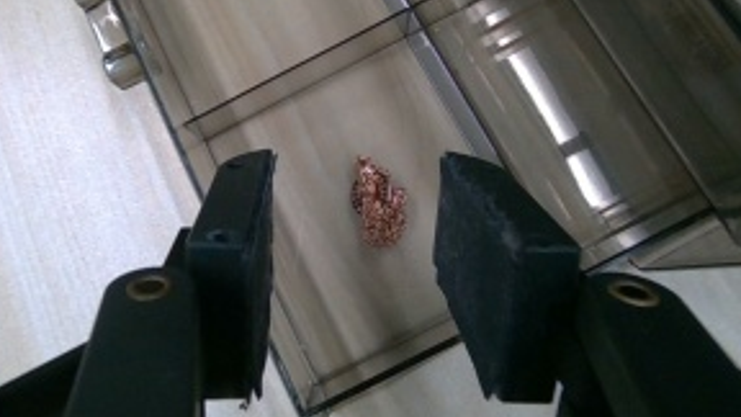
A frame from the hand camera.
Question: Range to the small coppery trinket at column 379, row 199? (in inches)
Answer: Looks like 5.7 inches.

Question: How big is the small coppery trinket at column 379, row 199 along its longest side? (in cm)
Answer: 2.0 centimetres or so.

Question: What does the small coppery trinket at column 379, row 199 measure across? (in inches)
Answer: It measures about 0.6 inches.

